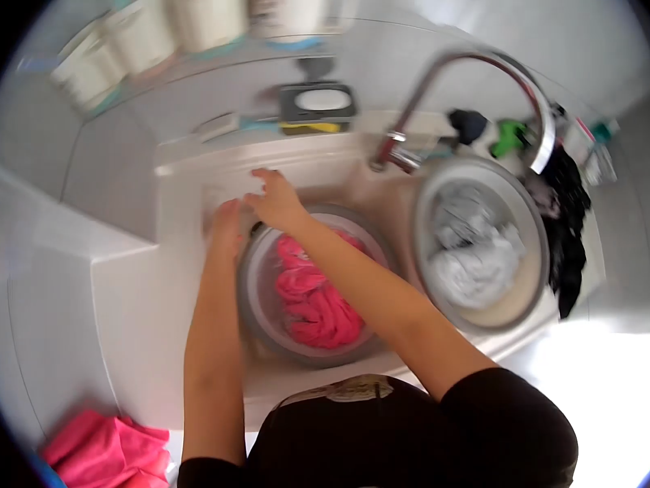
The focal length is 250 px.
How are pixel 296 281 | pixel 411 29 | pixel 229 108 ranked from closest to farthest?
pixel 411 29
pixel 229 108
pixel 296 281

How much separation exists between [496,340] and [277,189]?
57.6 centimetres

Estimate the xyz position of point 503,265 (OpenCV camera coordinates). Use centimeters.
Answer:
(38.6, 4.6, 43.9)

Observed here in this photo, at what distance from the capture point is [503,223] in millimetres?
479

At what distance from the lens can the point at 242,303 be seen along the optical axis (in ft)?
1.747

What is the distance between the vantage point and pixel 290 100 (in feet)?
1.227

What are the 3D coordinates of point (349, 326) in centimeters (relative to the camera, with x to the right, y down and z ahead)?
(5.7, 19.9, 57.8)

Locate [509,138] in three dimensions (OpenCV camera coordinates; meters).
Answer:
(0.526, -0.309, 0.528)

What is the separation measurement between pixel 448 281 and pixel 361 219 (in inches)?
13.18

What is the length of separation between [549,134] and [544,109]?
0.031 meters

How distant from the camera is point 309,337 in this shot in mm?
569

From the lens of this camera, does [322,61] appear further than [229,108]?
No

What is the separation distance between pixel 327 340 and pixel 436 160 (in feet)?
1.564

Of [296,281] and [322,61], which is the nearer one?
[322,61]

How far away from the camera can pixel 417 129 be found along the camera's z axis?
0.445 metres

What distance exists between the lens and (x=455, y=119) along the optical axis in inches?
20.48

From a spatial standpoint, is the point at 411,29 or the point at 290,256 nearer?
the point at 411,29

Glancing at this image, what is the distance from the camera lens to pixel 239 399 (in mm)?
282

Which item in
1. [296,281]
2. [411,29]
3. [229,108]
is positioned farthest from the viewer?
[296,281]

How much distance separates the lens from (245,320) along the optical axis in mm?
519

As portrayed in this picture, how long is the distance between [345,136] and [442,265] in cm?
32.7

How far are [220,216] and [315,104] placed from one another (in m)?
0.252

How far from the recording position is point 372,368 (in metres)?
0.478
